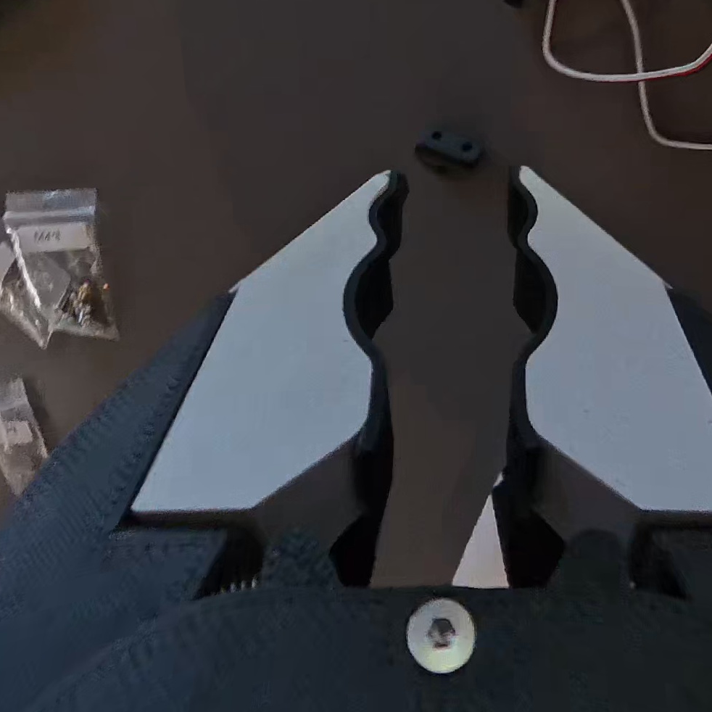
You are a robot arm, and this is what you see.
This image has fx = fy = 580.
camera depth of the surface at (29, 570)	72 mm
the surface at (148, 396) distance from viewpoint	87 mm
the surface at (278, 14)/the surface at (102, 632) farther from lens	The surface at (278, 14)
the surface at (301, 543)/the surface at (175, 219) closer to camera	The surface at (301, 543)
